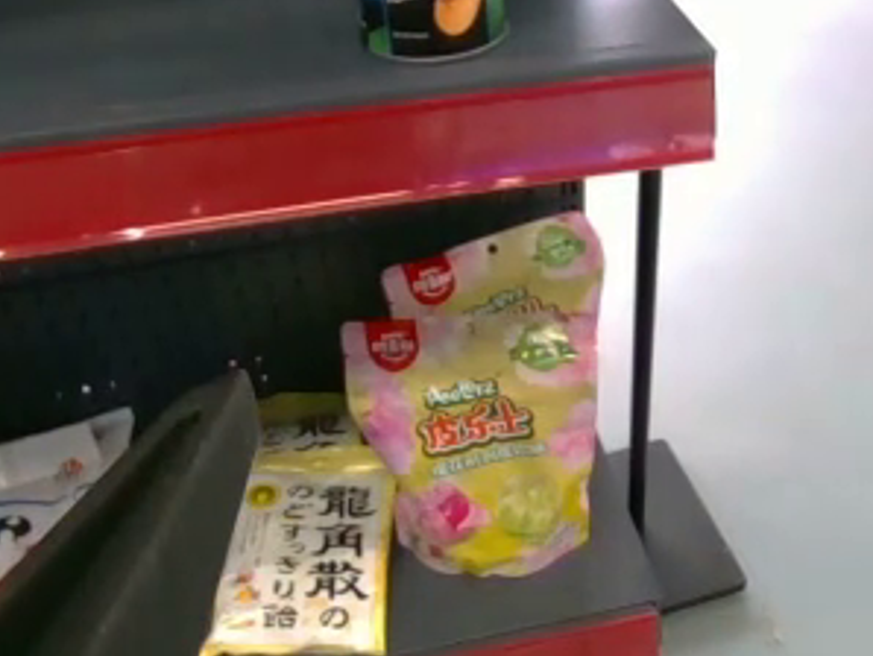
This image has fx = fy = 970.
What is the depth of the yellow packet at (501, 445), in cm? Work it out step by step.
True span: about 15.3 cm
Endpoints: (376, 449), (593, 443)
Apparent span = sqrt((593 - 376)^2 + (449 - 443)^2) = 217 px
Distance = focal length * true span / apparent span = 970 * 15.3 / 217 = 68.4 cm
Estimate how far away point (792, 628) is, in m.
1.35
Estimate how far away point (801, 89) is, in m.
2.41
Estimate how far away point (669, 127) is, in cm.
42.1
